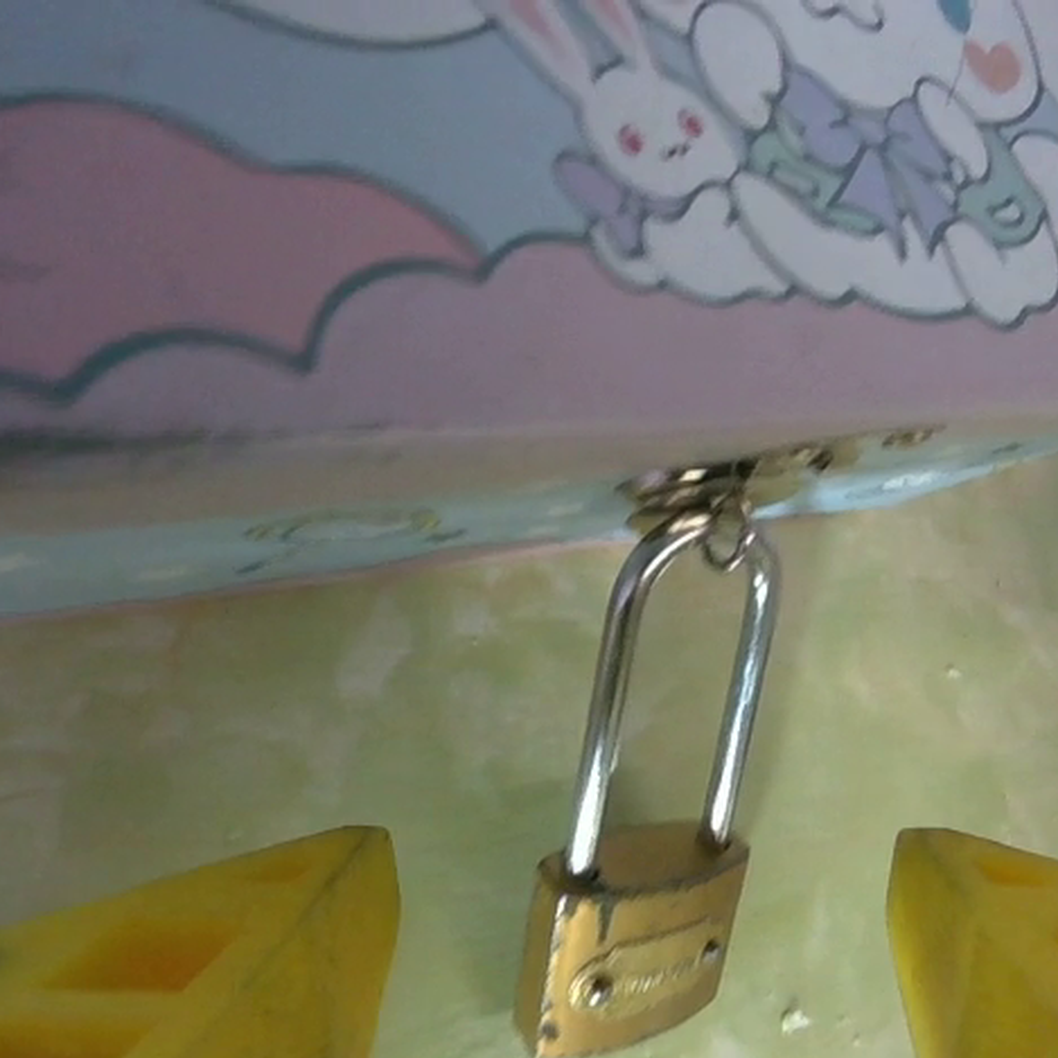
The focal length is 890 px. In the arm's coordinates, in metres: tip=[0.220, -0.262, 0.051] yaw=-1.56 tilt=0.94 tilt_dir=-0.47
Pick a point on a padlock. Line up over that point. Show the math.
Padlock: at (628, 950)
Going straight down, the gripper lands at: (569, 815)
Gap right in the picture ~ 0.010 m
Gap up in the picture ~ -0.016 m
Picture right, in the arm's axes = (cos(yaw), sin(yaw)) = (cos(-1.56), sin(-1.56)) = (0.011, -1.000)
Picture up, in the arm's axes = (-sin(yaw), cos(yaw)) = (1.000, 0.011)
Move = gap right * picture right + gap up * picture up = 0.010 * (0.011, -1.000) + (-0.016) * (1.000, 0.011) = (-0.016, -0.010) m
New position = tip + move = (0.220, -0.262) + (-0.016, -0.010) = (0.204, -0.272) m
Distance to move = sqrt((-0.016)**2 + (-0.010)**2) = 0.019 m
Lined up to begin with (within 0.02 m)? 0.019 < 0.02, so yes
